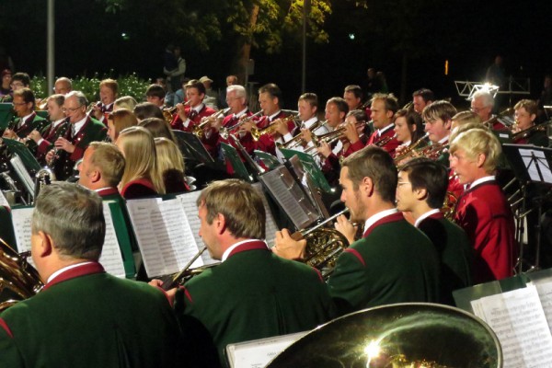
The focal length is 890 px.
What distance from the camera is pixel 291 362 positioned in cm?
253

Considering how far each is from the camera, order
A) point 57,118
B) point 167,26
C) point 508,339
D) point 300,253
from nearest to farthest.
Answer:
point 508,339
point 300,253
point 57,118
point 167,26

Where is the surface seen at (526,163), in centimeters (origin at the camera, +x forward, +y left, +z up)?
(721, -204, 17)

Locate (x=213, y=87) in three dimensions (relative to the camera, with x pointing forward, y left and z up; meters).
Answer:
(27.88, 1.95, 3.02)

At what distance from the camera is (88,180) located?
17.0 feet

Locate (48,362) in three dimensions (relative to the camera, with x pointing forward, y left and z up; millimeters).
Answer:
(2744, 705, -554)

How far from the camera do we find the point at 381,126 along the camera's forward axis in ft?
31.9

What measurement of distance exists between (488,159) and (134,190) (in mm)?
2193

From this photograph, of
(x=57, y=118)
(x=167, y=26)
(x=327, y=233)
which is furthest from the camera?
(x=167, y=26)

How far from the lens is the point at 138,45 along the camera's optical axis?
88.0 ft

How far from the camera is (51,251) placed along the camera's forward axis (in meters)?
2.88

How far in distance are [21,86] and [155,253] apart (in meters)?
9.76

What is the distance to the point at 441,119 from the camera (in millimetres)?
7934

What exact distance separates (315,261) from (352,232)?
68 cm

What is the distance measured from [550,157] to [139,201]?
359 centimetres

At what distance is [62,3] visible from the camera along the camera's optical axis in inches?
928

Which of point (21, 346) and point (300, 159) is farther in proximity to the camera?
point (300, 159)

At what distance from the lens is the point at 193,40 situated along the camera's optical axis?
74.5 feet

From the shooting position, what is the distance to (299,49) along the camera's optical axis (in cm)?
3095

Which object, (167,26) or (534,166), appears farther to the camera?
(167,26)

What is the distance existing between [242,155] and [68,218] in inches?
231

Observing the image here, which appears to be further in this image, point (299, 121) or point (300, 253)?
point (299, 121)

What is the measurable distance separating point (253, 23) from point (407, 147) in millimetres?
15726
